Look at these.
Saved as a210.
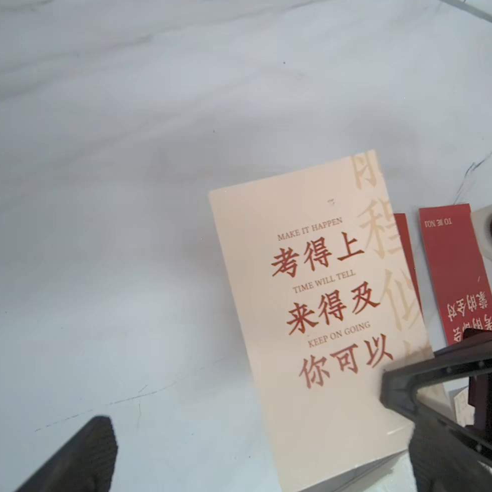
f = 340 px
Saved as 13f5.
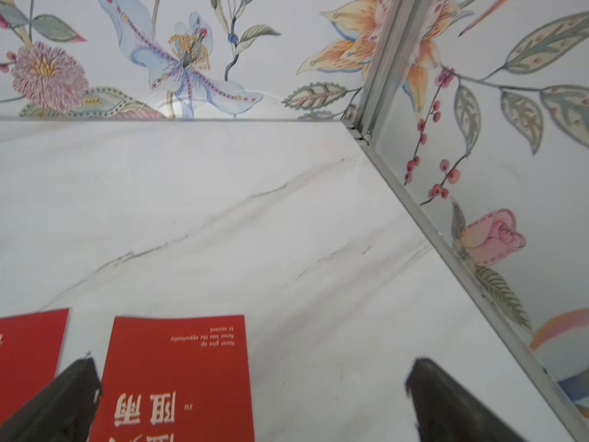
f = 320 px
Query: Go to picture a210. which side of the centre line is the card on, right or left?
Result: right
